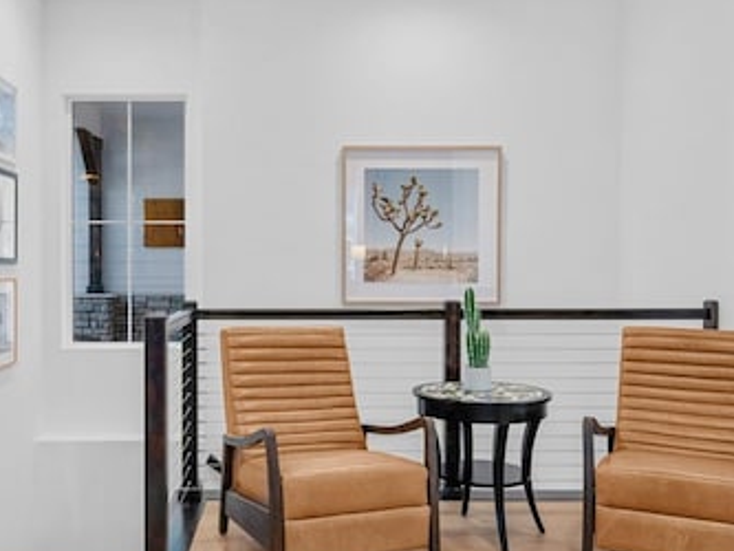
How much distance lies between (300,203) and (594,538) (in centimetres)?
279

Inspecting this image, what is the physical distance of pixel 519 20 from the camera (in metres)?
5.46

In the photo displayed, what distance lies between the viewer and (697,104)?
458 centimetres

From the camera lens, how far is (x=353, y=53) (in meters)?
5.35

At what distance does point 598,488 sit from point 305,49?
3.24 m

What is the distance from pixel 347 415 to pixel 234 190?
2.06 meters

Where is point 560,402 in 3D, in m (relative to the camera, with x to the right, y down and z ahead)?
(1.17, 0.78, 5.37)

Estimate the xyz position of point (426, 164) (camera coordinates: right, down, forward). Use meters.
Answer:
(0.36, -0.70, 5.42)

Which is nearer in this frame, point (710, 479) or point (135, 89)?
point (710, 479)

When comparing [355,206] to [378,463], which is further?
[355,206]

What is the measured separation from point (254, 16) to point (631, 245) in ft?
8.93

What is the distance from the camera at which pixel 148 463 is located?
123 inches

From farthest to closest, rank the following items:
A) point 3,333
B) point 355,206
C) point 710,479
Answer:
point 355,206 > point 3,333 > point 710,479

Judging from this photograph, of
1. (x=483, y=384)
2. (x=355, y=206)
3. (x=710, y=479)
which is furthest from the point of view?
(x=355, y=206)

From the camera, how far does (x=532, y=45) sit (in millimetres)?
5480

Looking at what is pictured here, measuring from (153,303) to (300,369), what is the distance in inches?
90.2

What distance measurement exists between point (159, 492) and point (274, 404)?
70cm

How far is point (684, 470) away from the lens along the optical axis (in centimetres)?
325

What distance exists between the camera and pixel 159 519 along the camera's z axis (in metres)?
3.07

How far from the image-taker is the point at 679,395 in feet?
12.0

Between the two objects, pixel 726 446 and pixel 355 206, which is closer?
pixel 726 446

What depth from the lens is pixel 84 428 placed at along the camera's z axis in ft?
18.0

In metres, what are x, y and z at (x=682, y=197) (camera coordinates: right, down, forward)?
(1.67, -0.42, 4.75)
